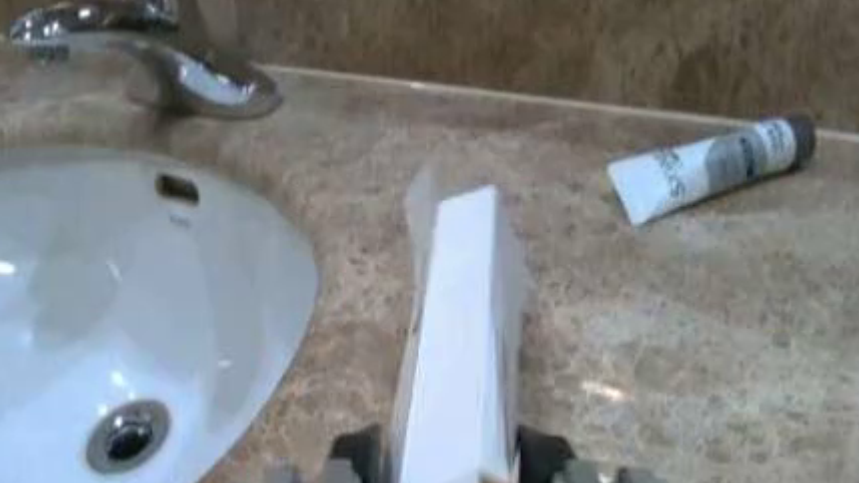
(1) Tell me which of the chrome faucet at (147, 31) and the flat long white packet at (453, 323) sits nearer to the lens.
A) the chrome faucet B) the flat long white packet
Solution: B) the flat long white packet
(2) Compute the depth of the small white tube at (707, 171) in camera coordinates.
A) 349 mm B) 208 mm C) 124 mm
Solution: A) 349 mm
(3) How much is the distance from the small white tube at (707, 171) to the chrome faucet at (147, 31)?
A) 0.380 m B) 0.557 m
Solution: A) 0.380 m
